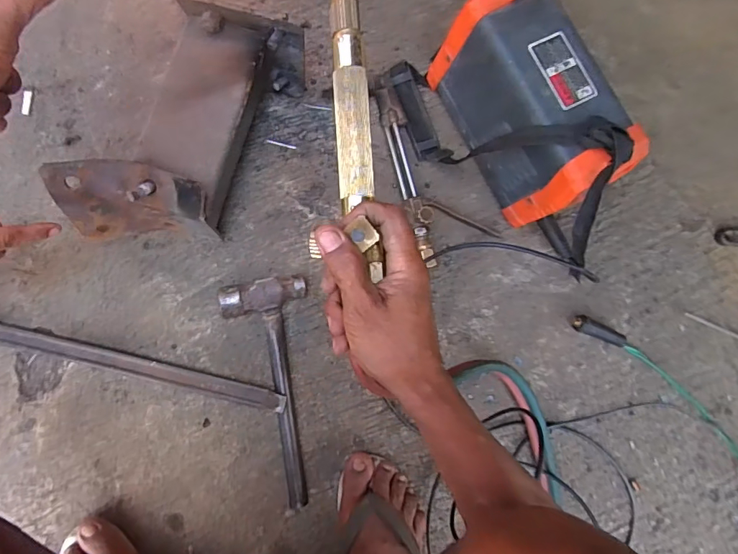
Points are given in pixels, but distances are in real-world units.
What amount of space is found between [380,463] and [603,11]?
28.36 inches

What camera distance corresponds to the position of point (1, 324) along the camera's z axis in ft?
1.736

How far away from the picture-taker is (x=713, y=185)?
0.692 meters

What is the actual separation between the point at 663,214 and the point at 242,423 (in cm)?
64.7

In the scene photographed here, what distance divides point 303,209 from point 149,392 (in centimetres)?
29.4

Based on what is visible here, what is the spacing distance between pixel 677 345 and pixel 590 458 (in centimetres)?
20.3

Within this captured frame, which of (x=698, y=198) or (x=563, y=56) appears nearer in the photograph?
(x=563, y=56)

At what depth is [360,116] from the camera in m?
0.352

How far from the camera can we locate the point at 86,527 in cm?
50.0

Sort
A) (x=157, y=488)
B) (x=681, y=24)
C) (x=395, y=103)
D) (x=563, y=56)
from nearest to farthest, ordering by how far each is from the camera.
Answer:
(x=563, y=56), (x=157, y=488), (x=395, y=103), (x=681, y=24)

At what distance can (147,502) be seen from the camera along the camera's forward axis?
53.5cm

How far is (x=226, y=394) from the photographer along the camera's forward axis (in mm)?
540

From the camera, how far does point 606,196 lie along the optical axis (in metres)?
0.664

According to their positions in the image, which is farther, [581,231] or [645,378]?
[645,378]

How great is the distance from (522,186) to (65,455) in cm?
63.2

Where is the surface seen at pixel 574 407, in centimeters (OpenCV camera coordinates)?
(26.8, 16.9, 62.6)

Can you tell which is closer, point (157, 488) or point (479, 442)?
point (479, 442)

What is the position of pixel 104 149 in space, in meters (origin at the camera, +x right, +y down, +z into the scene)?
(-0.340, -0.164, 0.559)

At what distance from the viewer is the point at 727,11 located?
69.3cm

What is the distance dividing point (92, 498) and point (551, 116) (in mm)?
665

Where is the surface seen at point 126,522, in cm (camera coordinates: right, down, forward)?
(-28.0, 28.1, 52.5)

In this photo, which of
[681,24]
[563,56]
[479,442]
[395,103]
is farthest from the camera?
[681,24]

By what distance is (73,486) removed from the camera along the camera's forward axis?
1.722 feet
